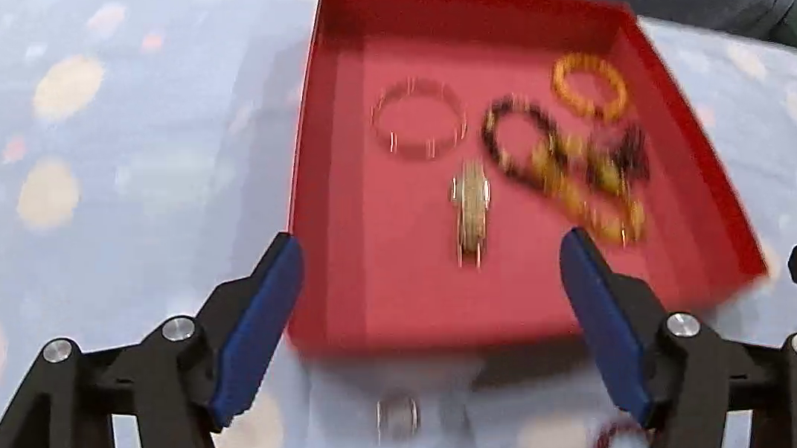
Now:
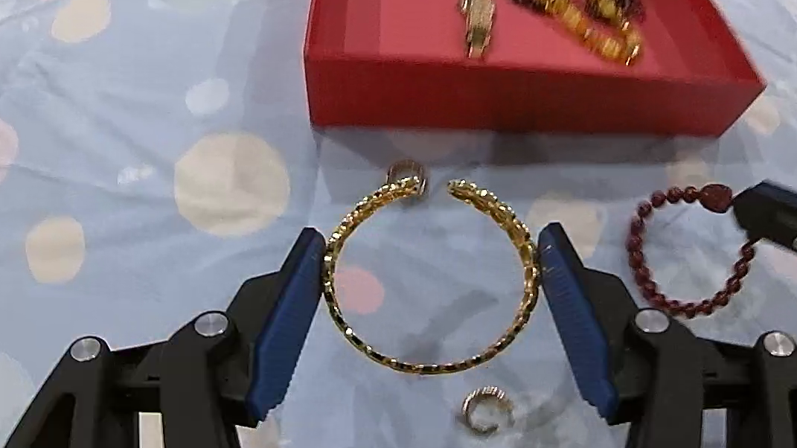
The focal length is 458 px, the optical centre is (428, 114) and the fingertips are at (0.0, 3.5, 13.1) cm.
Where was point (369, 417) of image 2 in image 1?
out of view
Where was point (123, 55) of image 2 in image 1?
[93, 254]
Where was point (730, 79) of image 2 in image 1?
[735, 265]
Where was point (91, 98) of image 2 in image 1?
[68, 305]
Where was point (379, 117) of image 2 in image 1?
[369, 346]
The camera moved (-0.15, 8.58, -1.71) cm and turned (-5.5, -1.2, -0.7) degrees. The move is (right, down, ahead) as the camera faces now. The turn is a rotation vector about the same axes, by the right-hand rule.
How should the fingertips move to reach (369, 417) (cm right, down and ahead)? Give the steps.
In image 1: out of view, so can't triangulate
Depth: about 13.5 cm
Right of the camera: about -2.1 cm
Down from the camera: about 10.7 cm
Offset = (right, down, depth) - fingertips = (-2.1, 10.7, 13.5) - (0.0, 3.5, 13.1) = (-2.1, 7.2, 0.4) cm
Would the fingertips close on that exact spot? no
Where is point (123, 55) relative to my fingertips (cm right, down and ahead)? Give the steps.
In image 1: (93, 254)
Lens distortion: too large to triangulate
Depth: about 21.2 cm
Right of the camera: about -16.9 cm
Down from the camera: about -3.3 cm
Offset = (right, down, depth) - fingertips = (-16.9, -3.3, 21.2) - (0.0, 3.5, 13.1) = (-16.9, -6.8, 8.1) cm
Would the fingertips close on that exact spot? no
